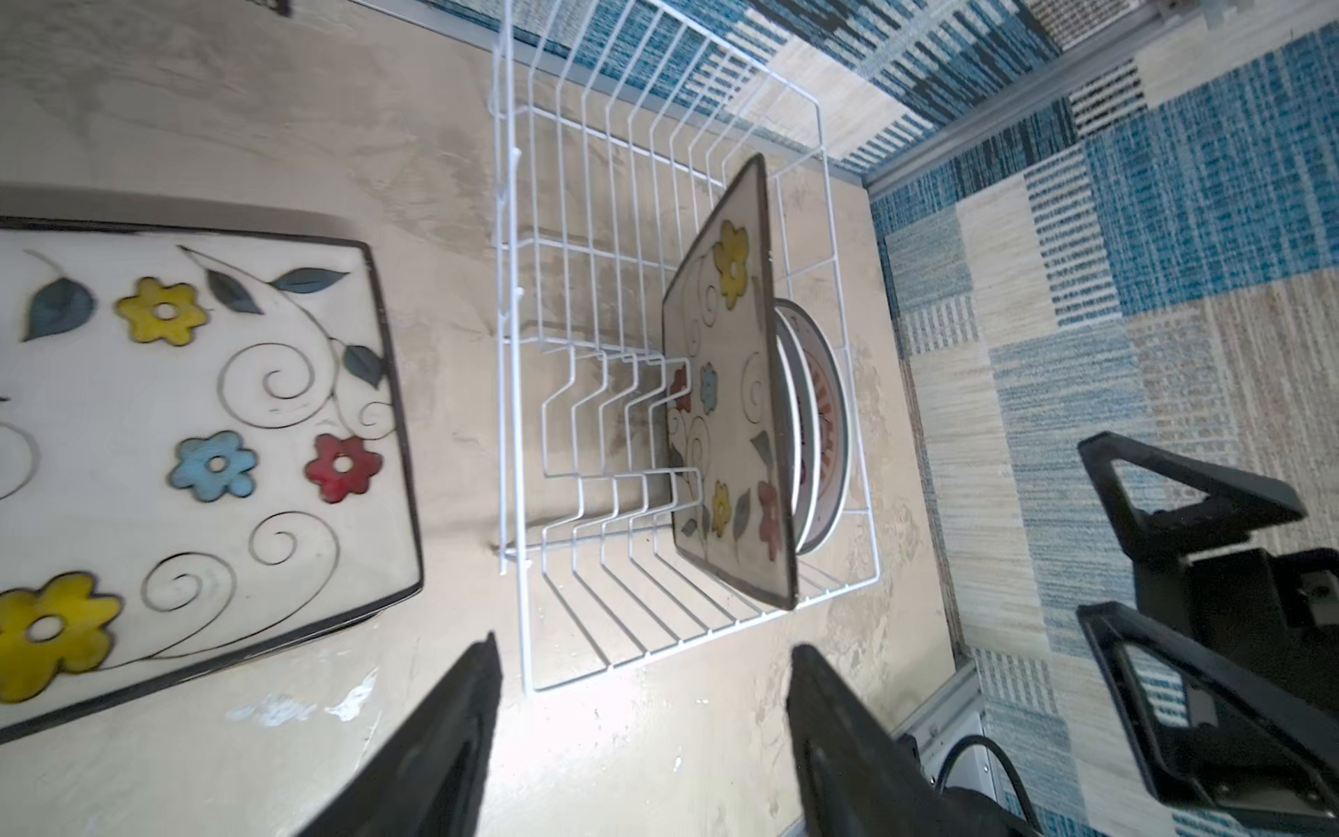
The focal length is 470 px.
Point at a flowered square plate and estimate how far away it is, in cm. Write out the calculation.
Location: (211, 524)
Edges: (210, 232), (210, 669)
Size in the image = 669 - 232 = 437 px
Actual size: about 21.1 cm
Distance = focal length * actual size / size in the image = 470 * 21.1 / 437 = 22.7 cm
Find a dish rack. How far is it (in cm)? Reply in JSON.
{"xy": [634, 109], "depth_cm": 49.5}
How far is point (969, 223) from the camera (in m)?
0.698
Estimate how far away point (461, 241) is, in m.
0.369
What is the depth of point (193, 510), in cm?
23.7
